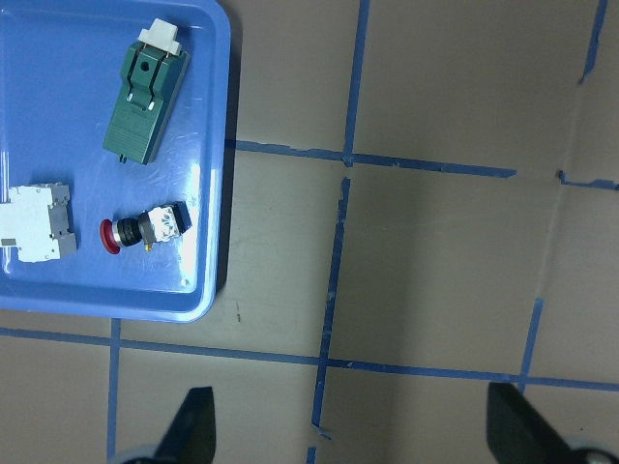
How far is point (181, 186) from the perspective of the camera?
1.584 feet

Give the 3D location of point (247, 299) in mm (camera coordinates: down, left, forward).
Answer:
(74, 74, 509)

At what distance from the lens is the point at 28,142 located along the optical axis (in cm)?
47.0

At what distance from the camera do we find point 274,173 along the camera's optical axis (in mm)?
483

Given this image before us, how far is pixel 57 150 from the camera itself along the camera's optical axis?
473 mm

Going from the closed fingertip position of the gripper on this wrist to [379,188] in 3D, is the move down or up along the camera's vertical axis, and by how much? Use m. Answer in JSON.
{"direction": "up", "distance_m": 0.106}

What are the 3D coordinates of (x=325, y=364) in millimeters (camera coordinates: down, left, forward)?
(154, -16, 526)

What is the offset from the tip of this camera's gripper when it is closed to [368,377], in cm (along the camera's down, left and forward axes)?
(11.3, -5.5, 37.1)

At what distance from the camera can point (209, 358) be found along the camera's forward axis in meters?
0.522

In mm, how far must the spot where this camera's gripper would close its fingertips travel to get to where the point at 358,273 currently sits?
349

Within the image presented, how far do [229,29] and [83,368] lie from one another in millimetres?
409

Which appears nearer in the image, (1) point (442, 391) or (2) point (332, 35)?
(2) point (332, 35)

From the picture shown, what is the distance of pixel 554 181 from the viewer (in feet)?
1.615

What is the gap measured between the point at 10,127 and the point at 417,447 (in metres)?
0.587

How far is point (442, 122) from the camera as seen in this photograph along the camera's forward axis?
0.478 meters

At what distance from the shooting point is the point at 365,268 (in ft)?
1.659

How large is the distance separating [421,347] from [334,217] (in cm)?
18.5

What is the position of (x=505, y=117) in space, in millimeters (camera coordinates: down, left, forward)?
(-124, -206, 478)

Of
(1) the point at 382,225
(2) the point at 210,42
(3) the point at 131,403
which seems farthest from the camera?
(3) the point at 131,403

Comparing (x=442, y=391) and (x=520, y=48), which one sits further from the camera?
(x=442, y=391)

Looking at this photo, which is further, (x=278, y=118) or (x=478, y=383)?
(x=478, y=383)

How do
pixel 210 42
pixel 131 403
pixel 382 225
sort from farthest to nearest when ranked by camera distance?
pixel 131 403 > pixel 382 225 > pixel 210 42

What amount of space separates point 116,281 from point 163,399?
0.497 ft

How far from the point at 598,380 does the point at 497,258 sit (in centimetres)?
20.4

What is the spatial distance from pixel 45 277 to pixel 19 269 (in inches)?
1.16

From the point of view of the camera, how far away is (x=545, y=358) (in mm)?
532

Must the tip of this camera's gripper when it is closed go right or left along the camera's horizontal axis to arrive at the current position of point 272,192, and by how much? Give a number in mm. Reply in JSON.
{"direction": "left", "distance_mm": 56}
